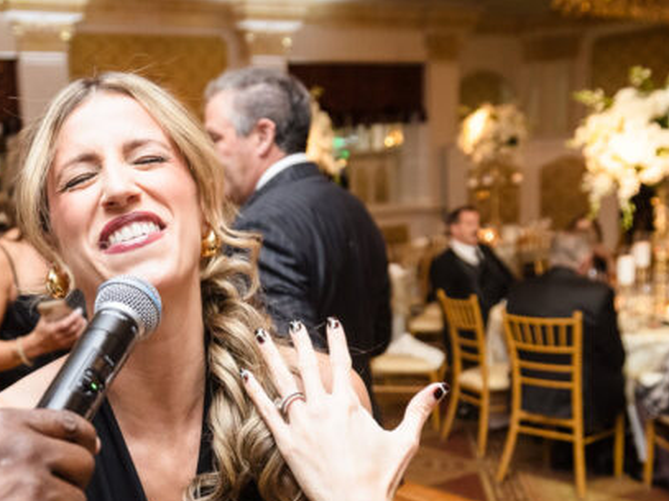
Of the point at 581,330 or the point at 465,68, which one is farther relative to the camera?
the point at 465,68

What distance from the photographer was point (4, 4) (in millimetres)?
8706

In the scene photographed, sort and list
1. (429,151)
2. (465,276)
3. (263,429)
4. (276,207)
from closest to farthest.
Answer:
(263,429), (276,207), (465,276), (429,151)

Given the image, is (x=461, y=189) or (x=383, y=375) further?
(x=461, y=189)

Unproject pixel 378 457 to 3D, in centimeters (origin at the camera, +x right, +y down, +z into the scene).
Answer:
(5, 25, 109)

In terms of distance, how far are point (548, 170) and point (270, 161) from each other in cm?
1166

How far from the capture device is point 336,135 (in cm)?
1196

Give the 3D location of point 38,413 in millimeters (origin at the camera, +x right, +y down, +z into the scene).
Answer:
(-248, 136, 721)

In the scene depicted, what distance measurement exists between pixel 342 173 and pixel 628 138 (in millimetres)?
6689

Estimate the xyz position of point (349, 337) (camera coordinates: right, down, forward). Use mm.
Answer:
(39, 284, 2958)

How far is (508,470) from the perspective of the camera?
5805 millimetres

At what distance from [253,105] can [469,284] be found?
3940mm

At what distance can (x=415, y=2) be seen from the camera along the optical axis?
1217cm

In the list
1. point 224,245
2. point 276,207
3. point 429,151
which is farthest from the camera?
point 429,151

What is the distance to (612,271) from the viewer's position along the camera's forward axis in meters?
8.61

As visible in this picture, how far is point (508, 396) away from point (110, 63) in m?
5.66

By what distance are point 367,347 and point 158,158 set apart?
1.77m

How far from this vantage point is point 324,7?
11.3m

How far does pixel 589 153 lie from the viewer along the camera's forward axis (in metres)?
5.93

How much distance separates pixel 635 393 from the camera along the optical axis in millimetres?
5620

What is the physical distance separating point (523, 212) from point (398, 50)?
3.27m

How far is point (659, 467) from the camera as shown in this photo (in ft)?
18.5
